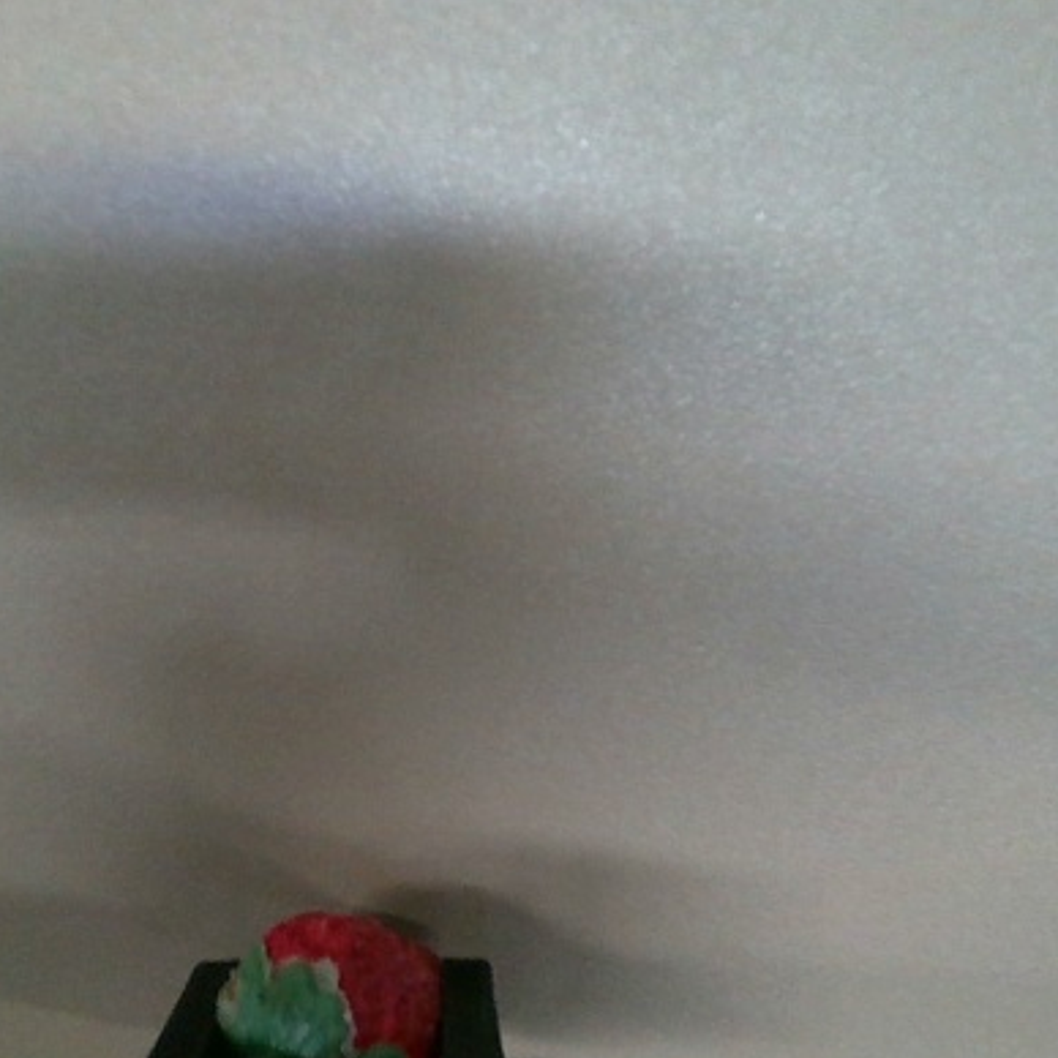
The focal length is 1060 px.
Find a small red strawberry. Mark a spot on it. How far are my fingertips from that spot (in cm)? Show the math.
Where the fingertips would meet: at (343, 1040), depth ≈ 16.4 cm
Small red strawberry: at (331, 1013), depth ≈ 13.5 cm
Forward = object depth − fingertip depth = 13.5 − 16.4 = -2.9 cm
Right of the fingertips ≈ 0.0 cm
Down from the fingertips ≈ -1.4 cm
Distance = √(forward² + right² + down²) = √((-2.9)² + 0.0² + (-1.4)²) = 3.2 cm
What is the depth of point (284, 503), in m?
0.140
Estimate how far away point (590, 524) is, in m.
0.139
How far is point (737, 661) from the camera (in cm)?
14.4
